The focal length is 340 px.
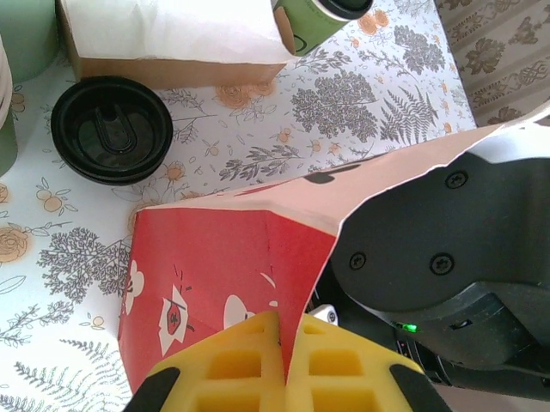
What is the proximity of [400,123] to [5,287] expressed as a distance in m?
0.51

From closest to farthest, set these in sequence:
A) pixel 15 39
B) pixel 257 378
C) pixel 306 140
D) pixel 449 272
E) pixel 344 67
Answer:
pixel 257 378 → pixel 449 272 → pixel 15 39 → pixel 306 140 → pixel 344 67

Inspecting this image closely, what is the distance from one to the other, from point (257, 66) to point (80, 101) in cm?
16.3

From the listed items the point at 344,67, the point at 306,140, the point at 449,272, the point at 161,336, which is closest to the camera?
the point at 449,272

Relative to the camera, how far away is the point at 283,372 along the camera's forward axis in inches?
2.49

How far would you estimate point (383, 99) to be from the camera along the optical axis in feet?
1.65

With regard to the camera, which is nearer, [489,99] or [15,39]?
[15,39]

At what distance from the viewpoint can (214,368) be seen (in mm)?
69

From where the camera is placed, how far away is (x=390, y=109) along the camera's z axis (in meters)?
0.51

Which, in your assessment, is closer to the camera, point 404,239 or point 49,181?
point 404,239

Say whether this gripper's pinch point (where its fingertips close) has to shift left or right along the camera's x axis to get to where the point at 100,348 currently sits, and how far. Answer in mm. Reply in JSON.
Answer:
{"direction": "left", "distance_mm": 146}

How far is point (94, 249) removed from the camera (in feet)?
0.92

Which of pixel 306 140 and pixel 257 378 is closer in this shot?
pixel 257 378

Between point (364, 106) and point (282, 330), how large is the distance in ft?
1.49

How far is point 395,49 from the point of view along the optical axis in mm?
542

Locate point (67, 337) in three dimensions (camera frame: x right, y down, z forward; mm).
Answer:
(-165, 103, 259)

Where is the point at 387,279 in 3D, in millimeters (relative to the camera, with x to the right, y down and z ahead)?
(32, 22, 99)

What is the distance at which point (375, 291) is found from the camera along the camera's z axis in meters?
0.10

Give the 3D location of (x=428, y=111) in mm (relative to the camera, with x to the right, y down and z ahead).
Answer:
(250, -159, 553)

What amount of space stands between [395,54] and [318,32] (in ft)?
0.78

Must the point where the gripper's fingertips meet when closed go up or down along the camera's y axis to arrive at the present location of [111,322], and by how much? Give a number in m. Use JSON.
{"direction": "down", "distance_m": 0.062}

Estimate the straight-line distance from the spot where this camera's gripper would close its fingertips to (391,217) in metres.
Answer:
0.05

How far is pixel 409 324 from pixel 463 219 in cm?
3.5

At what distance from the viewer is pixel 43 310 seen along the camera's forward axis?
0.836ft

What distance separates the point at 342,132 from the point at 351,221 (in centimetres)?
35.0

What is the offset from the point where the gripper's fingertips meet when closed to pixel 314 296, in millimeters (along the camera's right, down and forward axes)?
(20, 18, 101)

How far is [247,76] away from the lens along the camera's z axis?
360 mm
